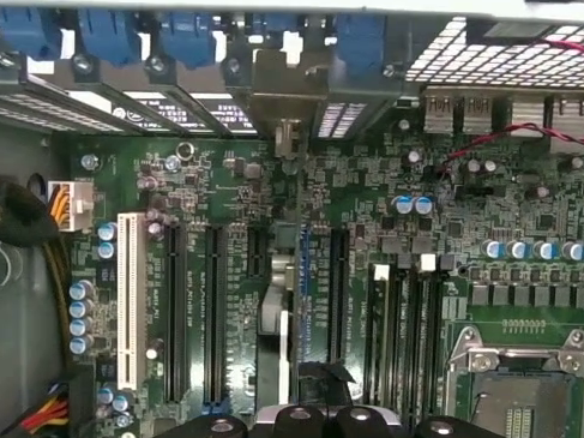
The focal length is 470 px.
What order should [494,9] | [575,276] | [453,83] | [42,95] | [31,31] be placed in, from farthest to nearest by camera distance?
1. [575,276]
2. [453,83]
3. [42,95]
4. [31,31]
5. [494,9]

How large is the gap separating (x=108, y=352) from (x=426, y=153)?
0.189 metres

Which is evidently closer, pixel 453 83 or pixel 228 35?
pixel 228 35

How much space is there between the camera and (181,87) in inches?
5.29

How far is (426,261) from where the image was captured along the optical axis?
0.218m

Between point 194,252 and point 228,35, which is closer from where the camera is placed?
point 228,35

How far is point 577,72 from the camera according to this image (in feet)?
0.565

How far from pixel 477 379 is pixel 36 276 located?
0.729 ft

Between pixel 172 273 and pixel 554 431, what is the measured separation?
21.2cm

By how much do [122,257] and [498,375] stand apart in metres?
0.196

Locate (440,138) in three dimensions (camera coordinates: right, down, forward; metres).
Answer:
(0.073, -0.039, 0.232)

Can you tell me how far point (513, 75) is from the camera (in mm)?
179

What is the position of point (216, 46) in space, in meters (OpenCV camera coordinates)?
(-0.019, -0.044, 0.122)

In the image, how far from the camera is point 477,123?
0.217 meters

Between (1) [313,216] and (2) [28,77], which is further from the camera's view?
(1) [313,216]

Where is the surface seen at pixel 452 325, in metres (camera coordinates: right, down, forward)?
(0.081, 0.054, 0.237)

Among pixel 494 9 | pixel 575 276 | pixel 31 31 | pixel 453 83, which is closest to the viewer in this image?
pixel 494 9

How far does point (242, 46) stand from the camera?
12.5 cm

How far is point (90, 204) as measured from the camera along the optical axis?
23.1 centimetres

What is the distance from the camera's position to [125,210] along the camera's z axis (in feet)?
0.781

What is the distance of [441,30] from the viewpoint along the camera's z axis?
13.5 cm

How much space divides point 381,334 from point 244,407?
80mm

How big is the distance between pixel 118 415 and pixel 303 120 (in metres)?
0.180
